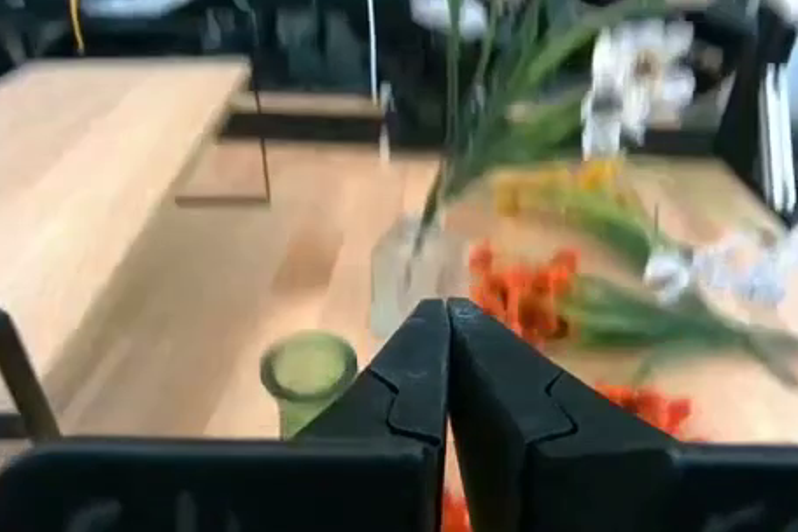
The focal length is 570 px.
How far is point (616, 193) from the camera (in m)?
0.559
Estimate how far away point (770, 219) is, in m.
0.565
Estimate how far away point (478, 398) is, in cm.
7.7
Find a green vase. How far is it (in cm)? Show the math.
Position in the image: (310, 361)
Endpoints: (275, 398), (342, 339)
Span in the image = √((342 - 275)² + (398 - 339)²) = 89 px
True span ≈ 3.6 cm
Depth = focal length · true span / span in the image = 570 · 3.6 / 89 = 23.1 cm
